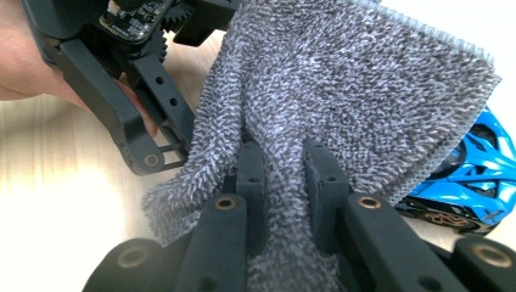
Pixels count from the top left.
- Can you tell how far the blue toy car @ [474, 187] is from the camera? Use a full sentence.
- The distance between the camera and the blue toy car @ [474, 187] comes out to 12.1 cm.
